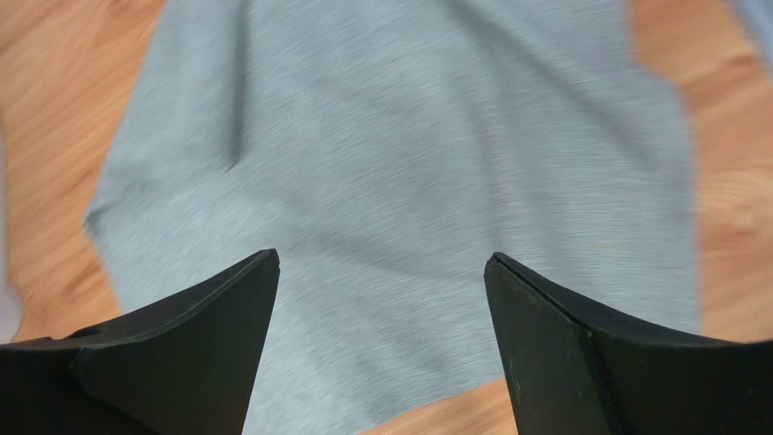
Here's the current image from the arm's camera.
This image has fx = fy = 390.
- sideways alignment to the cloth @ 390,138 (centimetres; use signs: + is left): -0.7
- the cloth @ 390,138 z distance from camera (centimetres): 28.6
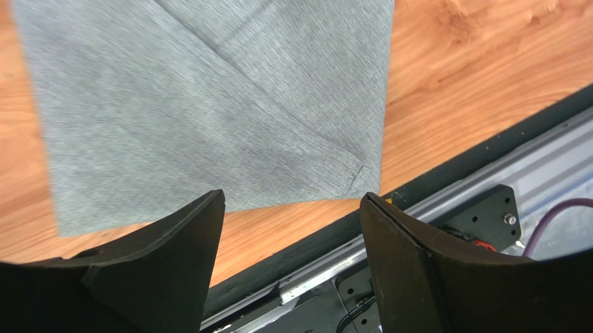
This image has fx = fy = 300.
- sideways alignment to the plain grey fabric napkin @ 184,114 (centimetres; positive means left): +7.6
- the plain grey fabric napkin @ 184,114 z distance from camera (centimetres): 21.1
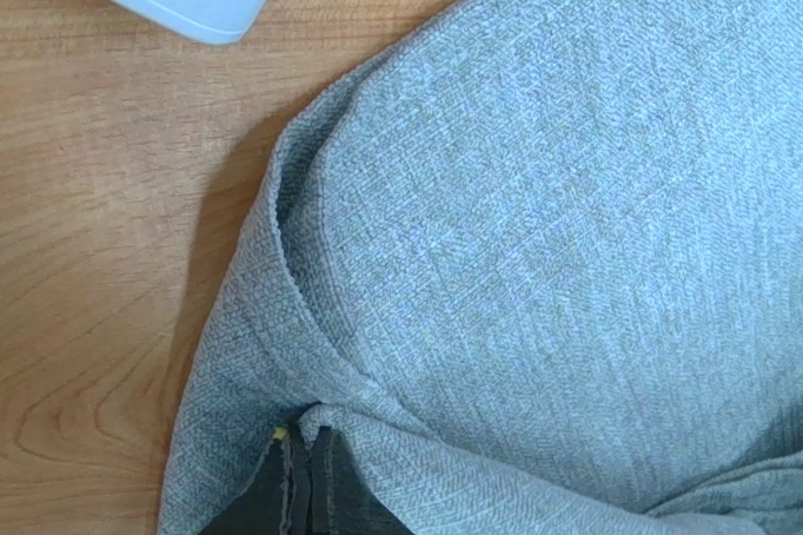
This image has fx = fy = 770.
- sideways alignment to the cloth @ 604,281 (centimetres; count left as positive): -7.0
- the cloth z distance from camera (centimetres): 18.4
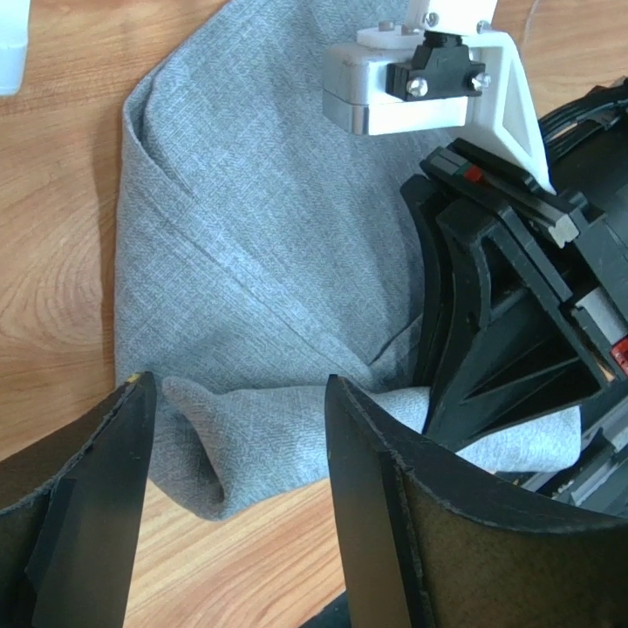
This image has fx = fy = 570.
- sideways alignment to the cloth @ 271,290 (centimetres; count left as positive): -1.2
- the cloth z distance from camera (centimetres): 22.6
